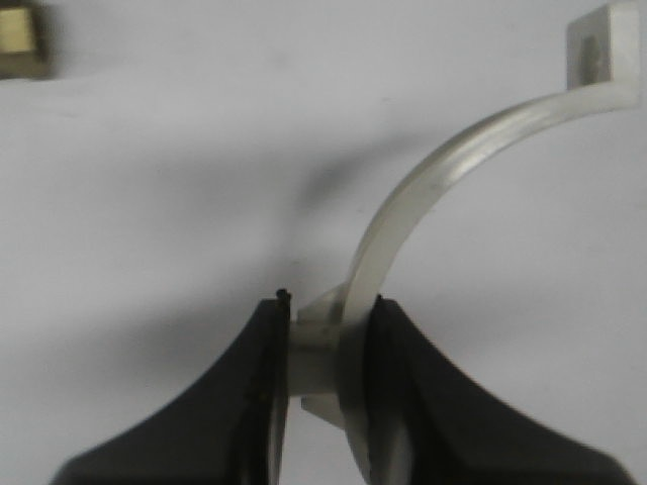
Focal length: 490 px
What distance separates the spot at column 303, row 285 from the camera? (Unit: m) approx. 0.203 m
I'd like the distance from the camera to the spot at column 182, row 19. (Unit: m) approx. 0.191 m
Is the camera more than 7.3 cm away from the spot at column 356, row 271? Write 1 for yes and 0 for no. 1
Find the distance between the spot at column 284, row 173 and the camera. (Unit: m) approx. 0.201 m
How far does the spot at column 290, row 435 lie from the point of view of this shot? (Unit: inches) approx. 8.0 in
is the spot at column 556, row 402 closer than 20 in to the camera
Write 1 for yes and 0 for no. 1
